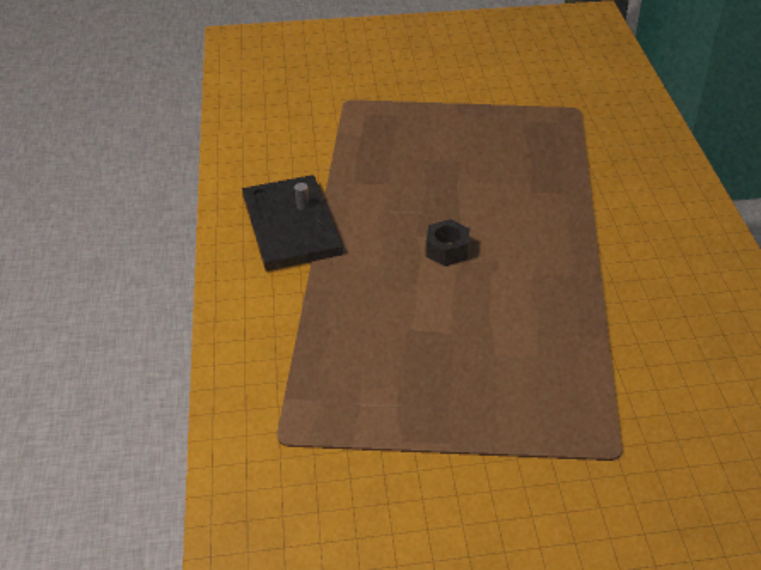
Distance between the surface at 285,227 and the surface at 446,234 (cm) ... 15.1 centimeters
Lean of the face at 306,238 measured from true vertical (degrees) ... 90 deg
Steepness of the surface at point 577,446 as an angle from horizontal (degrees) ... 0 deg
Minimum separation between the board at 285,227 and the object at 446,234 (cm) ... 7.7 centimeters
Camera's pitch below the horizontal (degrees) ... 44 deg
